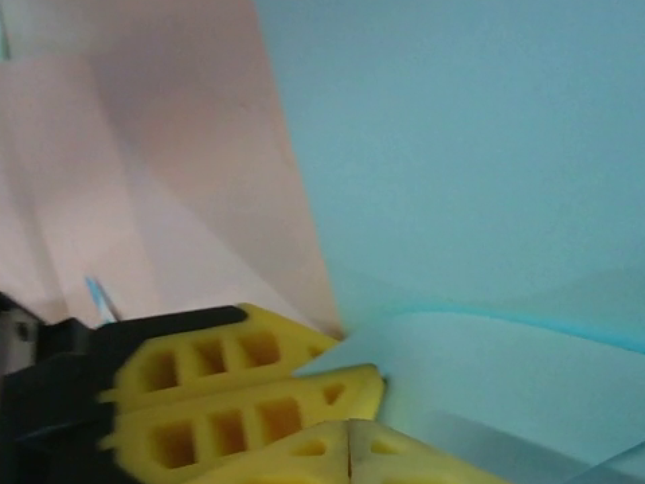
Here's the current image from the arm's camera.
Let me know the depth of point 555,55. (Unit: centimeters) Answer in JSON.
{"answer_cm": 7.8}

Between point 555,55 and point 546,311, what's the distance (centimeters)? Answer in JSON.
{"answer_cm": 4.3}

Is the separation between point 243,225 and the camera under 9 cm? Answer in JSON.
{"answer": false}

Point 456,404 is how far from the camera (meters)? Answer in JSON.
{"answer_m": 0.118}

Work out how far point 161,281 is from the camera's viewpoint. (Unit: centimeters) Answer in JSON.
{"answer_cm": 28.5}

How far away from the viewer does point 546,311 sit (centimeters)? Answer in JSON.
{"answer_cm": 9.2}

